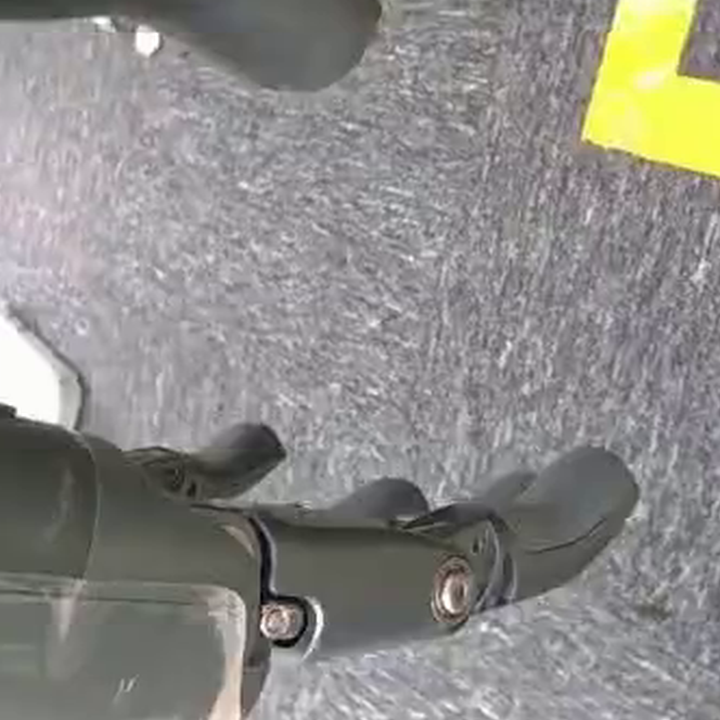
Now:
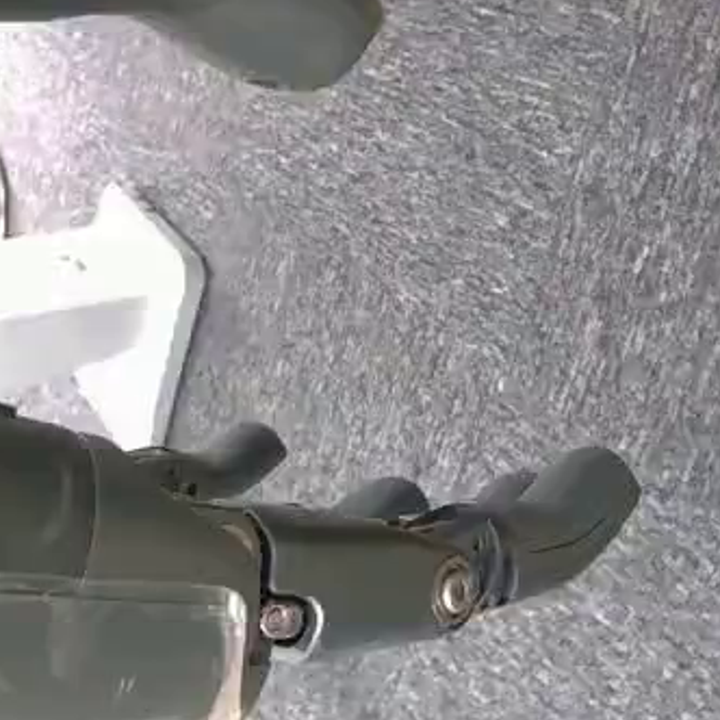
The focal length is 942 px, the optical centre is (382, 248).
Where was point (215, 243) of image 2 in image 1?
[92, 360]
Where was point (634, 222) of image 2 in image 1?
[496, 318]
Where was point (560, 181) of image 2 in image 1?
[427, 283]
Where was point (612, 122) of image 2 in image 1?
[472, 226]
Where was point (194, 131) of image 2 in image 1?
[68, 247]
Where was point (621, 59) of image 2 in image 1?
[476, 168]
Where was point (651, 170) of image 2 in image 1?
[510, 269]
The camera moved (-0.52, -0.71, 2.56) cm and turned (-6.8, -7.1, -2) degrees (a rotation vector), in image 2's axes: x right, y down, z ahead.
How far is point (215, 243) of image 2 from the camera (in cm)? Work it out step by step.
Same point in image 1: (92, 360)
Lens distortion: small
Without the rotation = (92, 360) rotated by (6.8, 7.1, 2) degrees = (216, 238)
Disparity in y = 238 - 243 = -5 px, too small to triangulate
Estimated depth ≈ 102.7 cm
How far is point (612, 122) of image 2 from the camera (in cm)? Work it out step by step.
Same point in image 1: (472, 226)
Lens distortion: small
Without the rotation = (472, 226) rotated by (6.8, 7.1, 2) degrees = (596, 117)
Disparity in x = 596 - 612 = -16 px
Pixels from centre = 596 - 382 = 214 px
Depth = (focal length × move right - pixels from centre × move ahead) / disparity = (942 × (-0.52) - 214 × 2.56) / (-16) = (-489.84 - 547.84) / (-16) = -1037.68 / (-16) = 64.9 cm
